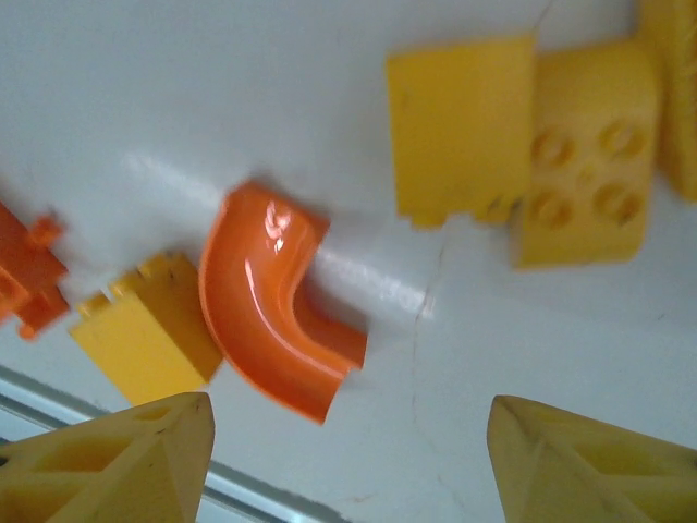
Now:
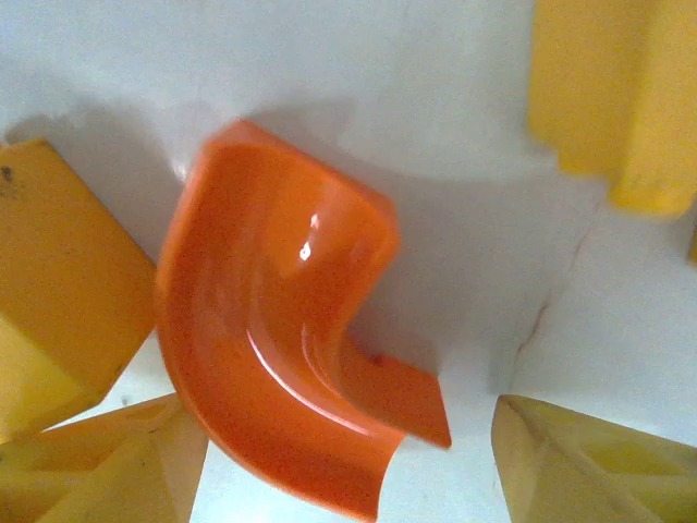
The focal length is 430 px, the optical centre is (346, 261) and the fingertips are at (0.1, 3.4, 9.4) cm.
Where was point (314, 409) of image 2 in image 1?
[288, 346]
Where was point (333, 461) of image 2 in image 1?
[300, 382]
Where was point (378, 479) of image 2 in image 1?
[329, 399]
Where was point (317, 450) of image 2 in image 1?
[289, 373]
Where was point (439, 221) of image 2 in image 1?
[356, 237]
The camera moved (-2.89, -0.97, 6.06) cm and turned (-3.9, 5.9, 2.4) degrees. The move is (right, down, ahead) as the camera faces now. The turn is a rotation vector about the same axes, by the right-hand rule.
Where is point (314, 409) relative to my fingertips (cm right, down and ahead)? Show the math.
In image 1: (288, 346)
Lens distortion: small
With the camera's turn undone = (288, 346) rotated by (3.9, -5.9, -2.4) degrees = (246, 321)
Disparity in y = 321 - 409 = -88 px
Pixels from centre = 321 - 261 = 60 px
Depth = (focal length * move down - pixels from centre * move ahead) / disparity = (430 * (-0.97) - 60 * 6.06) / (-88) = (-417.1 - 363.6) / (-88) = -780.7 / (-88) = 8.9 cm
Right of the camera = (x - centre x) * depth / focal length = (314 - 346) * 8.9 / 430 = -0.7 cm
Down from the camera = (y - centre y) * depth / focal length = (409 - 261) * 8.9 / 430 = 3.1 cm
Offset = (right, down, depth) - fingertips = (-0.7, 3.1, 8.9) - (0.1, 3.4, 9.4) = (-0.8, -0.3, -0.5) cm
Is that point where the fingertips would close? yes
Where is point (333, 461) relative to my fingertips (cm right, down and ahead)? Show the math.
In image 1: (300, 382)
Lens distortion: small
With the camera's turn undone = (300, 382) rotated by (3.9, -5.9, -2.4) degrees = (260, 355)
Disparity in y = 355 - 461 = -106 px
Pixels from centre = 355 - 261 = 94 px
Depth = (focal length * move down - pixels from centre * move ahead) / disparity = (430 * (-0.97) - 94 * 6.06) / (-106) = (-417.1 - 569.64) / (-106) = -986.74 / (-106) = 9.3 cm
Right of the camera = (x - centre x) * depth / focal length = (333 - 346) * 9.3 / 430 = -0.3 cm
Down from the camera = (y - centre y) * depth / focal length = (461 - 261) * 9.3 / 430 = 4.3 cm
Offset = (right, down, depth) - fingertips = (-0.3, 4.3, 9.3) - (0.1, 3.4, 9.4) = (-0.4, 0.9, -0.1) cm
Is that point where the fingertips would close? yes
